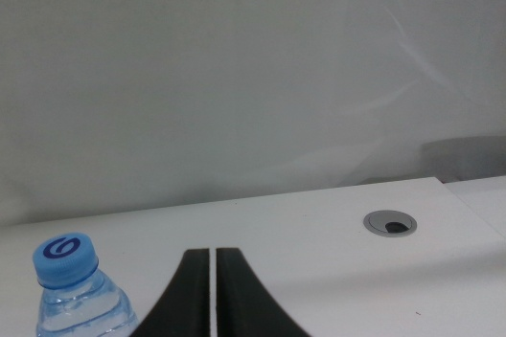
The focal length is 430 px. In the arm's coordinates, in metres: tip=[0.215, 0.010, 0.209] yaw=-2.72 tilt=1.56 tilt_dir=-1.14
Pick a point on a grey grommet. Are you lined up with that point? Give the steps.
Grey grommet: at (391, 222)
Going straight down, the gripper lands: below the picture
Gap right in the picture ≈ 0.189 m
Gap up in the picture ≈ 0.338 m
Picture right, in the arm's axes = (cos(yaw), sin(yaw)) = (cos(-2.72), sin(-2.72)) = (-0.912, -0.409)
Picture up, in the arm's axes = (-sin(yaw), cos(yaw)) = (0.409, -0.912)
Move = gap right * picture right + gap up * picture up = 0.189 * (-0.912, -0.409) + 0.338 * (0.409, -0.912) = (-0.034, -0.386) m
Target = tip + move = (0.215, 0.010) + (-0.034, -0.386) = (0.181, -0.376) m
Distance to move = sqrt((-0.034)^2 + (-0.386)^2) = 0.387 m
Lined up (within 0.02 m)? 0.387 >= 0.02, so no
